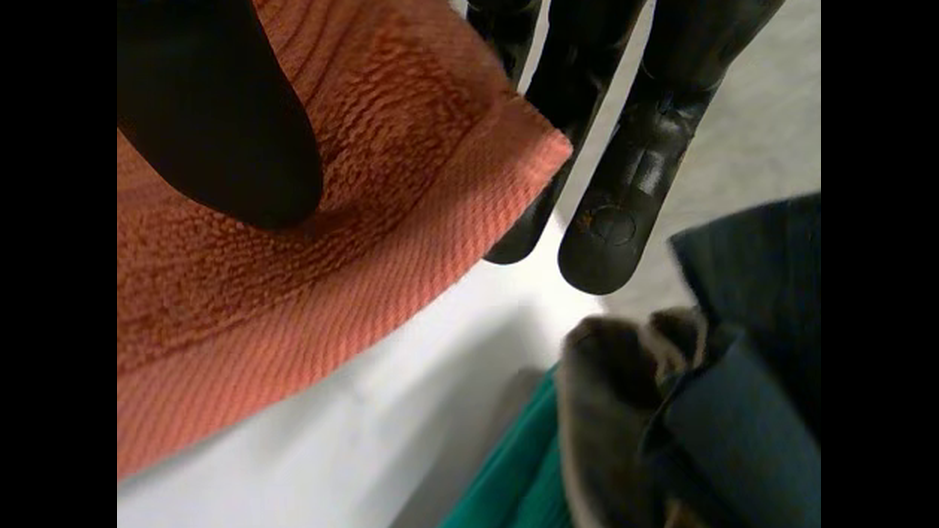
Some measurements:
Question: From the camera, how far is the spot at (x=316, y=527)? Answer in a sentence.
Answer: In this image, the depth of the spot at (x=316, y=527) is roughly 19.1 cm.

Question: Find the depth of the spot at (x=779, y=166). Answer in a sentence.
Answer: Along the camera's viewing axis, the spot at (x=779, y=166) is 51.7 cm out.

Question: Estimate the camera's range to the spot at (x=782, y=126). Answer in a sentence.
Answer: The photo places the spot at (x=782, y=126) at a depth of 50.8 cm.

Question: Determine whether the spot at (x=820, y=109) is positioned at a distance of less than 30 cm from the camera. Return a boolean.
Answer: False

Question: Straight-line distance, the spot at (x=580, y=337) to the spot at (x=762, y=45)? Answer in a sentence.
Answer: distance from the spot at (x=580, y=337) to the spot at (x=762, y=45) is roughly 36.6 cm

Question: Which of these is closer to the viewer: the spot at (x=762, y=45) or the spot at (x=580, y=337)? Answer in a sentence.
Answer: Weighing the spot at (x=762, y=45) against the spot at (x=580, y=337) for camera distance, the nearer is the spot at (x=580, y=337).

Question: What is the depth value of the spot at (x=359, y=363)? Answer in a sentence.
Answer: The z-distance from the camera to the spot at (x=359, y=363) is 24.1 cm.

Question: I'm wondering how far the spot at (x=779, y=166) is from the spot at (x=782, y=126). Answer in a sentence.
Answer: The spot at (x=782, y=126) and the spot at (x=779, y=166) sit about 3.3 cm from each other.

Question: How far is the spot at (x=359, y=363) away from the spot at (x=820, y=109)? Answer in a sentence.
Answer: The segment joining the spot at (x=359, y=363) and the spot at (x=820, y=109) has a length of 44.4 cm.

